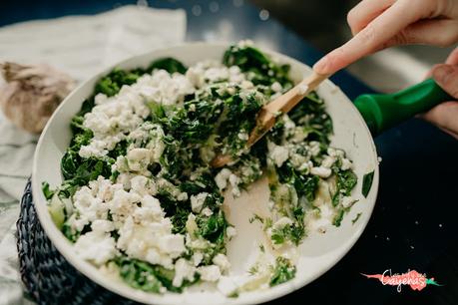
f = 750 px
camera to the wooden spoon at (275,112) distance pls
about 21.7 inches
